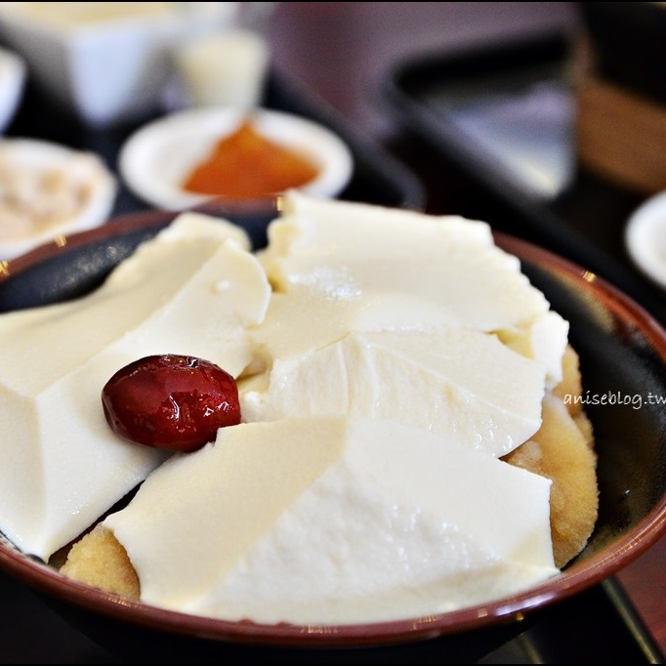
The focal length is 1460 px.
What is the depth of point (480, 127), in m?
0.55
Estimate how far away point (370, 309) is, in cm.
34.2
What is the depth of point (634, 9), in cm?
46.1
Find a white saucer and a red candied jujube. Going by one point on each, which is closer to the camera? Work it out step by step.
White saucer: pixel (200, 136), depth ≈ 54.6 cm
Red candied jujube: pixel (170, 401), depth ≈ 32.3 cm
Compare the depths: 32.3 < 54.6
Closer: red candied jujube
